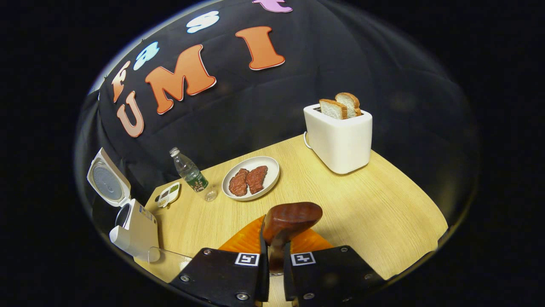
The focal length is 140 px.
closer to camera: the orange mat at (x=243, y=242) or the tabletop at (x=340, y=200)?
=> orange mat
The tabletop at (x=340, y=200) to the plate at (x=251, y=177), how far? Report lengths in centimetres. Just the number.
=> 26.8
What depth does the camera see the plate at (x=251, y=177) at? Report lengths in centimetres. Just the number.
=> 41.5
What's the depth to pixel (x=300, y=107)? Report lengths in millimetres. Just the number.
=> 577
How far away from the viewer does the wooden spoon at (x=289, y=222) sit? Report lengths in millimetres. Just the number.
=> 66
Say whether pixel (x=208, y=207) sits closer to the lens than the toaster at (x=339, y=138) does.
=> no
